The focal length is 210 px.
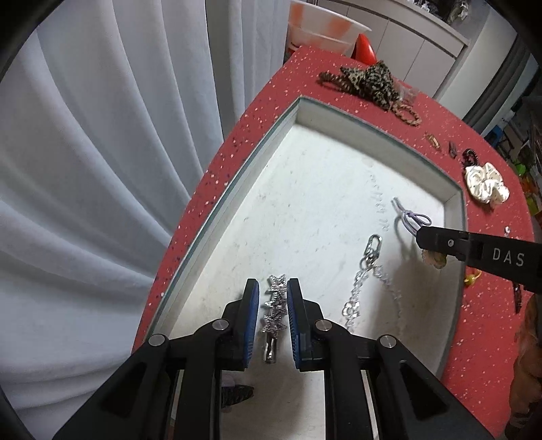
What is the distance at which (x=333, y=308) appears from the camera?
14.1 cm

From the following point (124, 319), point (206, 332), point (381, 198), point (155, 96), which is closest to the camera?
point (206, 332)

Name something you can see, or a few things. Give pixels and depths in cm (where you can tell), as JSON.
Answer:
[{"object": "glittery metal star clip", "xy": [274, 304], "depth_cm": 13.9}, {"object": "clear bead chain", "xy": [351, 309]}]

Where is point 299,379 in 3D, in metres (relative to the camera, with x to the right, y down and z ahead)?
(0.019, 0.106, 0.122)

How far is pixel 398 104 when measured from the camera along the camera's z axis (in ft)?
0.804

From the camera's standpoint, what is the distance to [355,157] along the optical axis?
0.193 metres

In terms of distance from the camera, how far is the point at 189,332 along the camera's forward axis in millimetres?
130

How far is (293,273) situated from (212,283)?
0.059m

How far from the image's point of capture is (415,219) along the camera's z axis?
16.4 cm

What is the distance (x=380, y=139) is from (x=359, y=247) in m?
0.114

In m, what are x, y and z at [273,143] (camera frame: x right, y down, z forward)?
(0.001, -0.079, 0.175)

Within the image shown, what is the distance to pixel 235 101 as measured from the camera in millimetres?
522

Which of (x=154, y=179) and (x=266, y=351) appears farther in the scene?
(x=154, y=179)

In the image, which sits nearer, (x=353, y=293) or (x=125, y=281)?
(x=353, y=293)

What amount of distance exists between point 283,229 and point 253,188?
4.5 cm

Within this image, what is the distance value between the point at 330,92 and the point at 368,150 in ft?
0.410

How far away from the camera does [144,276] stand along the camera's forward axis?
41.0cm

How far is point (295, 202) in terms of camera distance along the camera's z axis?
17.0 centimetres
